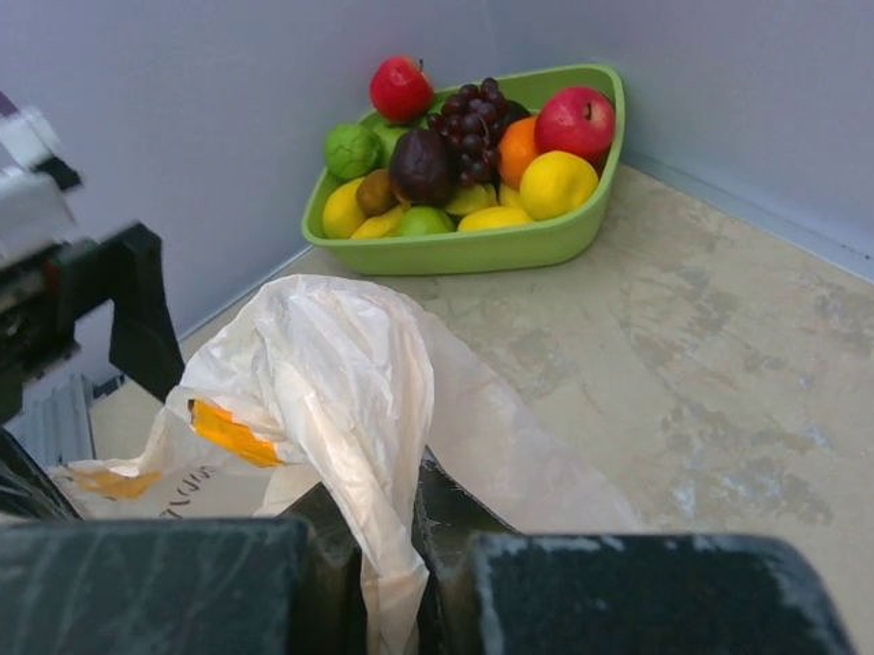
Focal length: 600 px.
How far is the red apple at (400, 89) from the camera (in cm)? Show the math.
Actual size ≈ 7.3 cm
Opposite edges: (373, 104), (425, 76)
Apparent size = sqrt((425 - 373)^2 + (104 - 76)^2) = 59 px
Distance = focal length * actual size / apparent size = 600 * 7.3 / 59 = 74.2 cm
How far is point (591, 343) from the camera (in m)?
0.545
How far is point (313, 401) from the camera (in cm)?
11.0
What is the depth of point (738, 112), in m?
0.547
